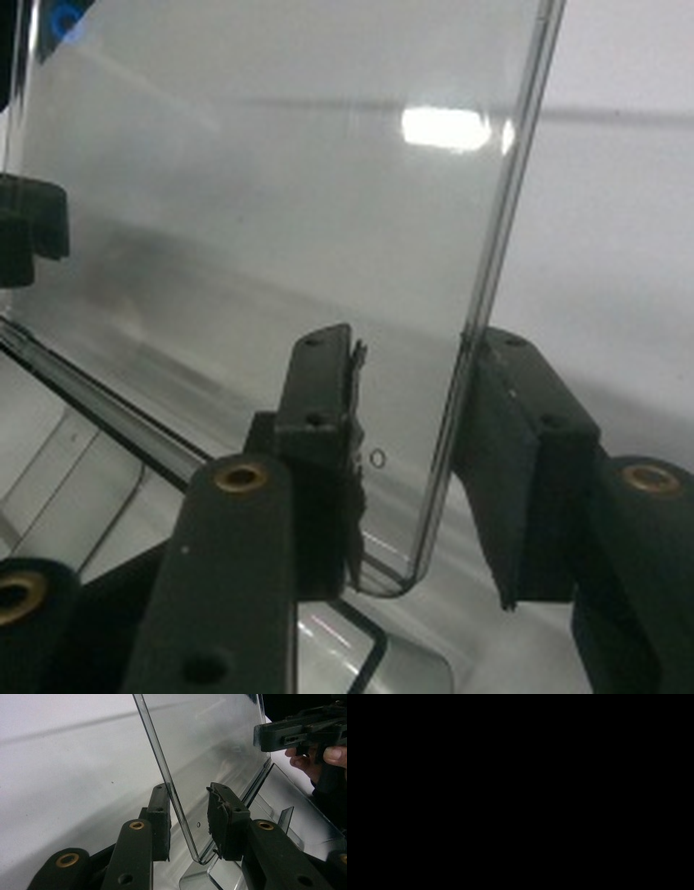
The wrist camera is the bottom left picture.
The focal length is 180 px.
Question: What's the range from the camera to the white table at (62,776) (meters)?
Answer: 0.135 m.

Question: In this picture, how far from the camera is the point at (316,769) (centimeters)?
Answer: 25.0 cm.

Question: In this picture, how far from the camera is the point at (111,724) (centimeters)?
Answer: 18.6 cm.

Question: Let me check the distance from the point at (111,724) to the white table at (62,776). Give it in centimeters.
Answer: 8.0 cm.

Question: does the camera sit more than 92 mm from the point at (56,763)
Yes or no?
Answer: Yes.

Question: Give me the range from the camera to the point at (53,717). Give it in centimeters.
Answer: 15.7 cm.

